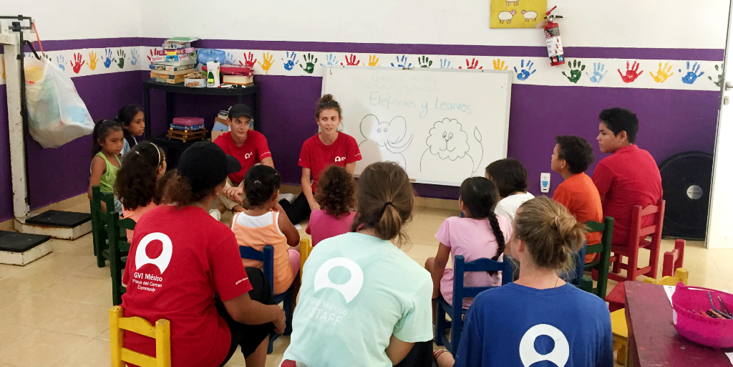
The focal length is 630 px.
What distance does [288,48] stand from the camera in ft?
16.8

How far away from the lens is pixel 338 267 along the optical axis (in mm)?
1535

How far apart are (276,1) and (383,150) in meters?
1.49

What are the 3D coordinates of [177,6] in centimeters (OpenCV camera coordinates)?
(-160, -150, 531)

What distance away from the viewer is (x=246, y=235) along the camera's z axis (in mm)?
2568

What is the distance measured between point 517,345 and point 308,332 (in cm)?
50

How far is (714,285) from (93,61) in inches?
180

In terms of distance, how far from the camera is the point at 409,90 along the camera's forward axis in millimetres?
4867

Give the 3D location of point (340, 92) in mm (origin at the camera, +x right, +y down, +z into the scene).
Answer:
(-210, -726, 5027)

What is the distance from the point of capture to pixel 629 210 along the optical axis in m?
3.32

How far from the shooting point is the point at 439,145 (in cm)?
488

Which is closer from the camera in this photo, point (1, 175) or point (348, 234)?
point (348, 234)

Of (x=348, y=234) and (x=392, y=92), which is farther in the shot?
(x=392, y=92)

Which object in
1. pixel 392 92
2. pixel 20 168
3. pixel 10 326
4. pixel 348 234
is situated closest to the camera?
pixel 348 234

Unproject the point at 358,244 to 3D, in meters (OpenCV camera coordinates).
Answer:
(-0.02, 0.15, 1.57)

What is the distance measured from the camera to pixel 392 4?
4824 millimetres

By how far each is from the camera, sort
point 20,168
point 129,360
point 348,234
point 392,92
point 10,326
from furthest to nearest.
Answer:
point 392,92
point 20,168
point 10,326
point 129,360
point 348,234

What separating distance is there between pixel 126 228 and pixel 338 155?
199 centimetres

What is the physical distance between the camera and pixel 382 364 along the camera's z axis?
153cm

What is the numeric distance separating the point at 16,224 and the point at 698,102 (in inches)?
187

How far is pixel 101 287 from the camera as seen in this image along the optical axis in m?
3.40

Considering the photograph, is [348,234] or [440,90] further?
[440,90]

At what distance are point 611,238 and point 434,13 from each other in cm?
244
